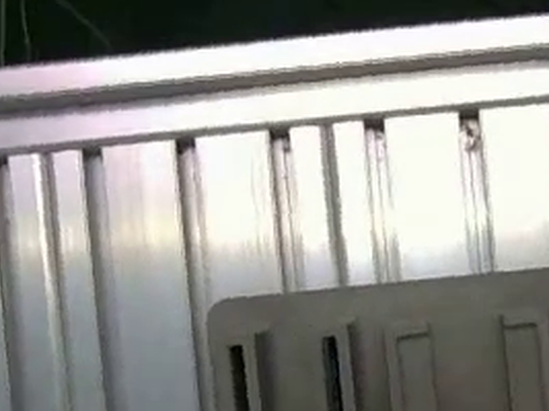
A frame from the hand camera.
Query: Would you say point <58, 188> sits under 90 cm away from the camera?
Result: yes
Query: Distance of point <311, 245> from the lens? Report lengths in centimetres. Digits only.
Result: 34.4
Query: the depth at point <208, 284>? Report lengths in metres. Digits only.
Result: 0.349
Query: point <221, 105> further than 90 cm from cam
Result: no
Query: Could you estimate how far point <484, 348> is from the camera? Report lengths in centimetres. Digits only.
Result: 31.7
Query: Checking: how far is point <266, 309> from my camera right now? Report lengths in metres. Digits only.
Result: 0.336
